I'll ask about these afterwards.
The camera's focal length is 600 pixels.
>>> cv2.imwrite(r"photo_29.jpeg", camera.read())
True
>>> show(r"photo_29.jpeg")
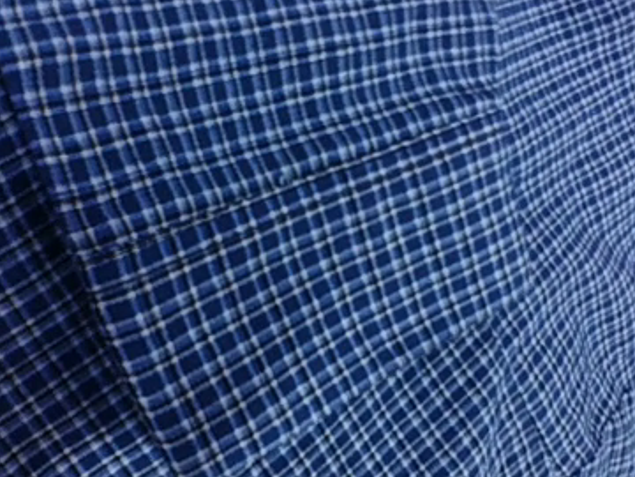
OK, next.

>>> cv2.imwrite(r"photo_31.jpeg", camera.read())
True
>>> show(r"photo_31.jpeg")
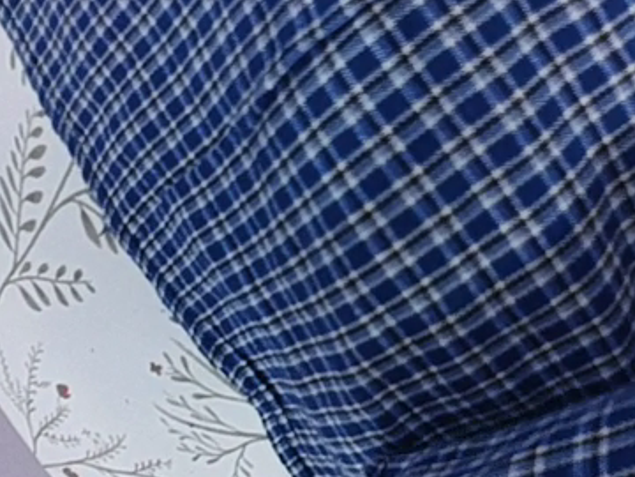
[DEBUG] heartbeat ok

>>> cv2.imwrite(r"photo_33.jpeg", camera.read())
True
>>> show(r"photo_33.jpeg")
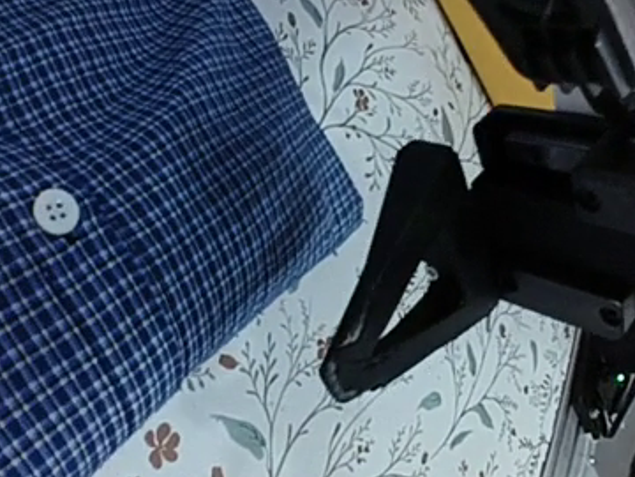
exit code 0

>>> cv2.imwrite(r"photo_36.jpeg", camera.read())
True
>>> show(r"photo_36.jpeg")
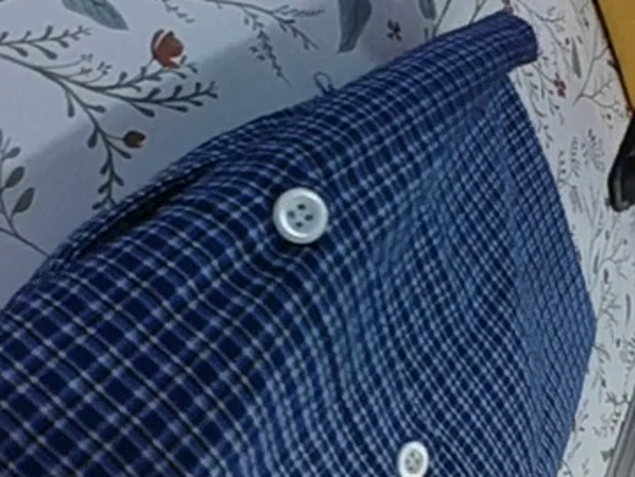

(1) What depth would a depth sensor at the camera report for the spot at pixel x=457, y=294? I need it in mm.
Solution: 198
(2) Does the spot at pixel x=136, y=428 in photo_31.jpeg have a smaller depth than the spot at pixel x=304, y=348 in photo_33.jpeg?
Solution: Yes.
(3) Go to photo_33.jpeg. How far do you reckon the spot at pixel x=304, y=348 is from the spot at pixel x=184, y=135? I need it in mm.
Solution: 131
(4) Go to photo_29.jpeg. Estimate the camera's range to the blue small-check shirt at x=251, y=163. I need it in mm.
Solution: 127
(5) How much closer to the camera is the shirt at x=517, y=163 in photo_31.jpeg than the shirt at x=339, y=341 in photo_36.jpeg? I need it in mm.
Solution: 64
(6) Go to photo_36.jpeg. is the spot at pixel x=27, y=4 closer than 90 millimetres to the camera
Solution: No.
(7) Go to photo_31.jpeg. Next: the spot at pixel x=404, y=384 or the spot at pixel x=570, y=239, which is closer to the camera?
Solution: spot at pixel x=570, y=239
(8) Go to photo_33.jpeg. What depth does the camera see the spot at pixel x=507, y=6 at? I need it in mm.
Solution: 117
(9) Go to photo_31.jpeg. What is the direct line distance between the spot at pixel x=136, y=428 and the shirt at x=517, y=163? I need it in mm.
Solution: 136
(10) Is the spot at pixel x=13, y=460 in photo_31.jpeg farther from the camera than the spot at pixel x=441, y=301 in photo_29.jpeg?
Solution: Yes.
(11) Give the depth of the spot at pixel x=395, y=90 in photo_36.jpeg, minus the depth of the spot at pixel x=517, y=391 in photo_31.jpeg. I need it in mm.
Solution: 78
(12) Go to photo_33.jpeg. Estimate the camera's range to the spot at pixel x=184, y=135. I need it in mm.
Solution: 194
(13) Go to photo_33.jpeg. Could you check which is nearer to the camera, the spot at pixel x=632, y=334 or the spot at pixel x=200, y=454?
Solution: spot at pixel x=200, y=454
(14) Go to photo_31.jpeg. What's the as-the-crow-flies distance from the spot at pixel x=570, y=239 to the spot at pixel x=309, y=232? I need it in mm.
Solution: 42
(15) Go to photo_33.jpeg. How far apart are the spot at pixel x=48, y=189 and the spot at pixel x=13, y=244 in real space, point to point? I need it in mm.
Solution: 20
